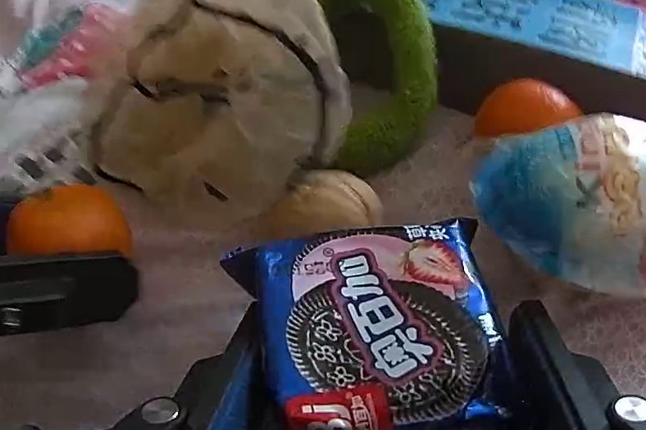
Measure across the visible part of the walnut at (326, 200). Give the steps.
Real span ≈ 3.3 cm
Edges: (270, 209), (376, 193)
Span in the image = √((376 - 270)² + (209 - 193)²) = 107 px
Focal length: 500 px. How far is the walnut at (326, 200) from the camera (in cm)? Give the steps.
Distance from the camera = focal length · real span / span in the image = 500 · 3.3 / 107 = 15.4 cm
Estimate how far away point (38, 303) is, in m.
0.089
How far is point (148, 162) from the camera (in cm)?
16.6
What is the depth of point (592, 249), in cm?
11.8
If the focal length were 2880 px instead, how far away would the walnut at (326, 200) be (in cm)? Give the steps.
Distance from the camera = focal length · real span / span in the image = 2880 · 3.3 / 107 = 88.8 cm
